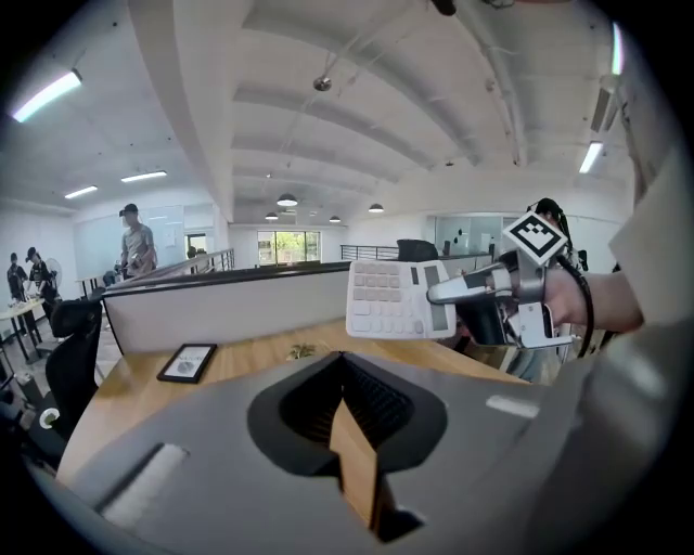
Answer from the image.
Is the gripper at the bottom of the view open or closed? The gripper appears to be open, with a visible gap between its jaws.
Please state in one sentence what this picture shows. The picture shows a gripper's view of a wooden office desk, with a calculator held in another gripping device on the right and people in the background.
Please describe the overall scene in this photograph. The photograph shows a bright, white-walled office with wooden desks, low partitions and ceiling lights, seen through a wide-angle lens. A gripper occupies the foreground, and on the right a second device worn on a person's hand holds a white calculator. Several people are standing in the background on the left.
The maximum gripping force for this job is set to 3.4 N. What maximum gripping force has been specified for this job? 3.4 N
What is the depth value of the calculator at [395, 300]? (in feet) Maybe 0.7 feet.
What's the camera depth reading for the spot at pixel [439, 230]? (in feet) Roughly 16.9 feet.
